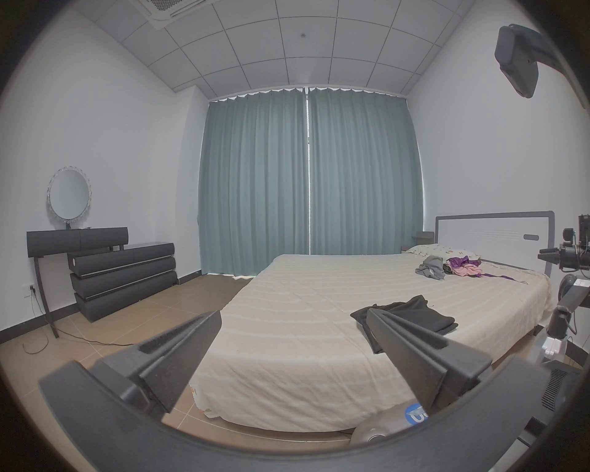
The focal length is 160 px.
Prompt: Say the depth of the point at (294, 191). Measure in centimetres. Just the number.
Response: 202.1

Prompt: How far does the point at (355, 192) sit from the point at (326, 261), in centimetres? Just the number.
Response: 109.4

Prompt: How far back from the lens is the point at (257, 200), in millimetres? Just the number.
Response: 2072

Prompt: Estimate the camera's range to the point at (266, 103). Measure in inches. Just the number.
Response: 77.4

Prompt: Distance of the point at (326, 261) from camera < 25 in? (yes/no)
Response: No.

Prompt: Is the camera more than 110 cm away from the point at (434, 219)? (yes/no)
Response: Yes.

